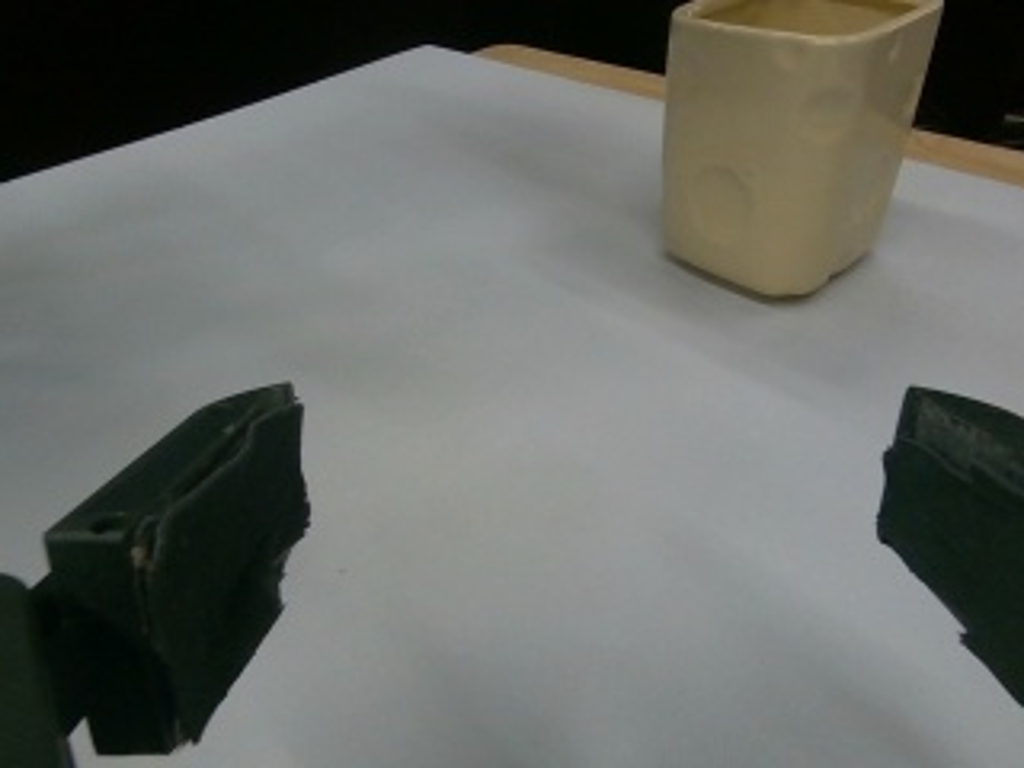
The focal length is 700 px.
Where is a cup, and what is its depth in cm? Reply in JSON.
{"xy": [798, 72], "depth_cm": 23.9}
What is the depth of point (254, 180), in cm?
45.1
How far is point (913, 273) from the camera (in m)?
0.31
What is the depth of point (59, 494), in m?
0.25
